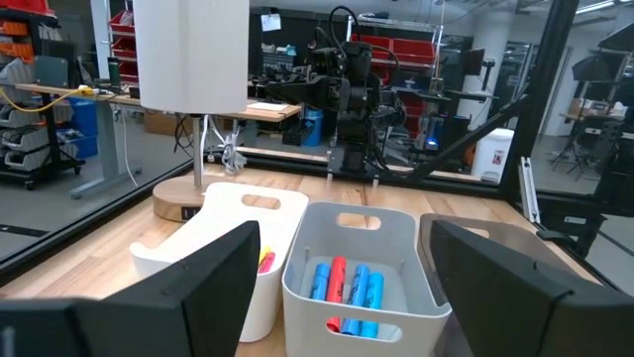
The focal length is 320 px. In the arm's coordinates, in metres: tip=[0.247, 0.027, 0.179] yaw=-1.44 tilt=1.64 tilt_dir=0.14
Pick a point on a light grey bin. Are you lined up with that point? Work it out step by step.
Light grey bin: at (381, 248)
Where the gripper would land if lowered straight down: below the picture
Error right in the picture ≈ 0.088 m
Error up in the picture ≈ 0.286 m
Picture right, in the arm's axes = (cos(yaw), sin(yaw)) = (cos(-1.44), sin(-1.44)) = (0.130, -0.991)
Picture up, in the arm's axes = (-sin(yaw), cos(yaw)) = (0.991, 0.130)
Move = error right · picture right + error up · picture up = 0.088 · (0.130, -0.991) + 0.286 · (0.991, 0.130) = (0.295, -0.050) m
Target = tip + move = (0.247, 0.027) + (0.295, -0.050) = (0.542, -0.023) m
Distance to move = √(0.295² + (-0.050)²) = 0.299 m
Lined up (within 0.02 m)? 0.299 ≥ 0.02, so no
